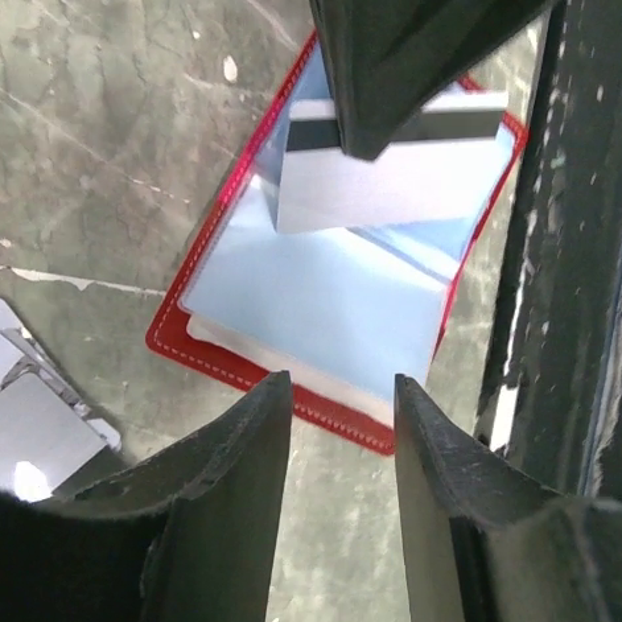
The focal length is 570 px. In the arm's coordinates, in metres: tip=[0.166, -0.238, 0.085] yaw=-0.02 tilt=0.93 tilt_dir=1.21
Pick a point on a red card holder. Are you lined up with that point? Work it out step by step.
Red card holder: at (205, 357)
Spot straight below the gripper: (284, 364)
Offset right in the image ≈ -0.025 m
Offset up in the image ≈ 0.001 m
Image right, in the arm's axes = (cos(yaw), sin(yaw)) = (cos(-0.02), sin(-0.02)) = (1.000, -0.020)
Image up, in the arm's axes = (-sin(yaw), cos(yaw)) = (0.020, 1.000)
Move = offset right × image right + offset up × image up = -0.025 × (1.000, -0.020) + 0.001 × (0.020, 1.000) = (-0.025, 0.002) m
Target = tip + move = (0.166, -0.238) + (-0.025, 0.002) = (0.141, -0.236) m
Distance to move = √((-0.025)² + 0.002²) = 0.025 m
Lined up (within 0.02 m)? 0.025 ≥ 0.02, so no
